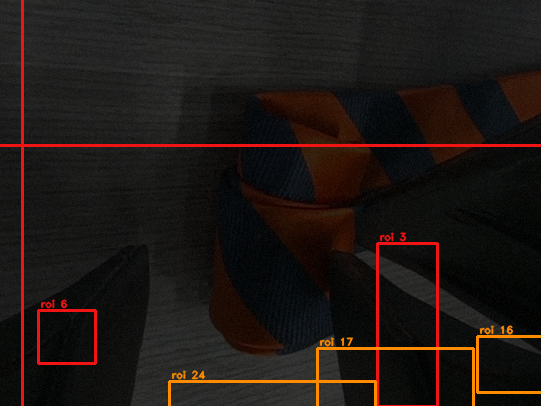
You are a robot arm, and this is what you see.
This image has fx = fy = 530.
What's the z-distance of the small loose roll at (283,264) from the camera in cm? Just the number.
14.5
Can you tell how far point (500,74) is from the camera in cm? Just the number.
21.8
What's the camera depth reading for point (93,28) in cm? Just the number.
12.8
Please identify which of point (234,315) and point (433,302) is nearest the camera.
point (234,315)
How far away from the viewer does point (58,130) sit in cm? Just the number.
13.1
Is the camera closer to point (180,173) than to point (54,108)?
No.
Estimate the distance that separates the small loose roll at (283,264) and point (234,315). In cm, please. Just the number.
2.1
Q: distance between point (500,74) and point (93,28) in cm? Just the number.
16.5
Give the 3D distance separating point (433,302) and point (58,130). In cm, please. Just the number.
18.0
